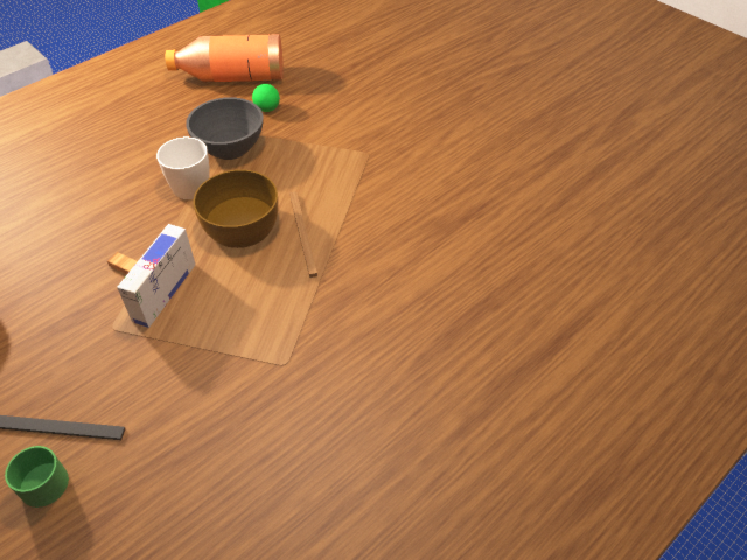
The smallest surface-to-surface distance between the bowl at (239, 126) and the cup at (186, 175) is 0.008 m.
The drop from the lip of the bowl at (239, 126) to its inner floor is 0.040 m.
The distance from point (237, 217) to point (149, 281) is 0.165 m.
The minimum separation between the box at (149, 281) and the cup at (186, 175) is 0.099 m.
